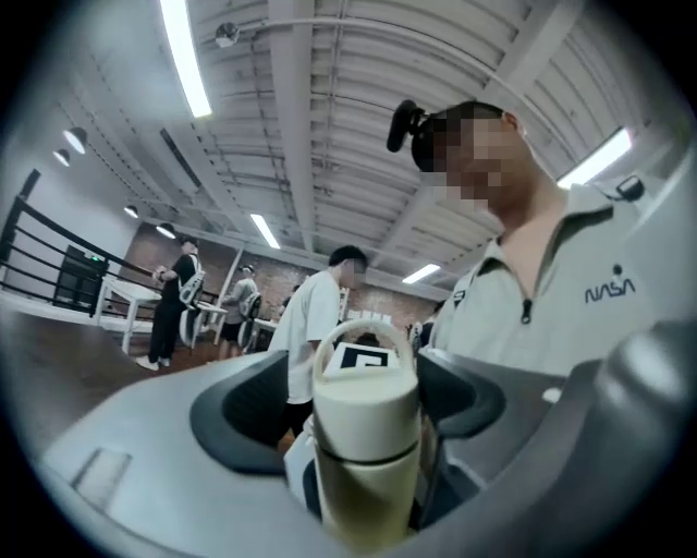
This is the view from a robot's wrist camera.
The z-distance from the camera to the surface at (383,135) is 135.7 centimetres.
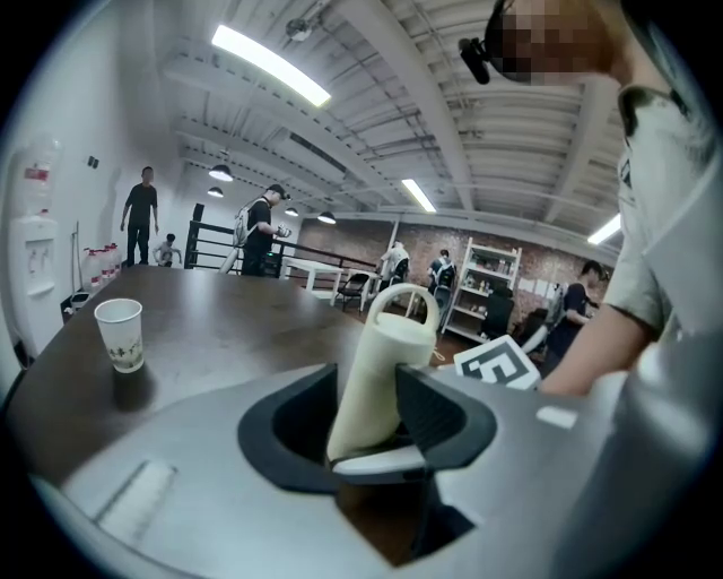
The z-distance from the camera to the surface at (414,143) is 207.2 centimetres.
